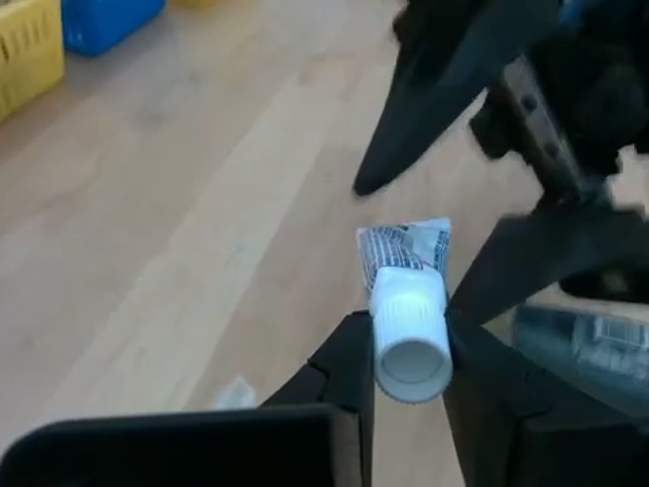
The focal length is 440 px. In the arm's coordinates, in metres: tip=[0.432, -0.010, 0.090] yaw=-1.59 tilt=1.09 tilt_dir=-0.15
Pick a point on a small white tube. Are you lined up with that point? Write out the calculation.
Small white tube: pixel (404, 290)
Spot straight below the gripper: (407, 325)
Error right in the picture ≈ -0.004 m
Error up in the picture ≈ 0.002 m
Picture right, in the arm's axes = (cos(yaw), sin(yaw)) = (cos(-1.59), sin(-1.59)) = (-0.019, -1.000)
Picture up, in the arm's axes = (-sin(yaw), cos(yaw)) = (1.000, -0.019)
Move = error right × picture right + error up × picture up = -0.004 × (-0.019, -1.000) + 0.002 × (1.000, -0.019) = (0.002, 0.004) m
Goal = tip + move = (0.432, -0.010) + (0.002, 0.004) = (0.434, -0.006) m
Distance to move = √(0.002² + 0.004²) = 0.004 m
Lined up (within 0.02 m)? 0.004 < 0.02, so yes
